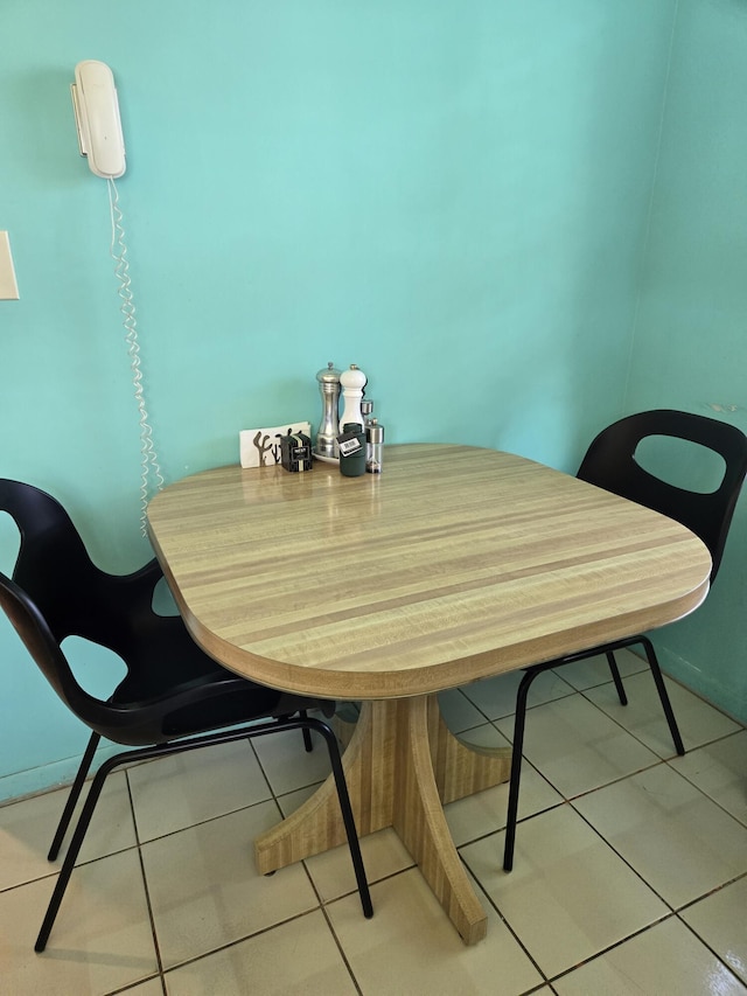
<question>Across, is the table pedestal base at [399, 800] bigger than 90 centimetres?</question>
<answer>Nope.</answer>
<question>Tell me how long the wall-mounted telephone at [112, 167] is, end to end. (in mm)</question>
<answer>Approximately 876 millimetres.</answer>
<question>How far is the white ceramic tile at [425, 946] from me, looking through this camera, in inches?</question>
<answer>Approximately 60.9 inches.</answer>
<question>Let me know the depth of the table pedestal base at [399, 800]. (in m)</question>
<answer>Approximately 1.735 metres.</answer>
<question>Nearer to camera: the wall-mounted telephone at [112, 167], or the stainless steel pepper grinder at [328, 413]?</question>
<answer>The wall-mounted telephone.</answer>
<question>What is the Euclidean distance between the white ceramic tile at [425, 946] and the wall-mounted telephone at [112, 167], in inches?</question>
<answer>Approximately 61.1 inches.</answer>
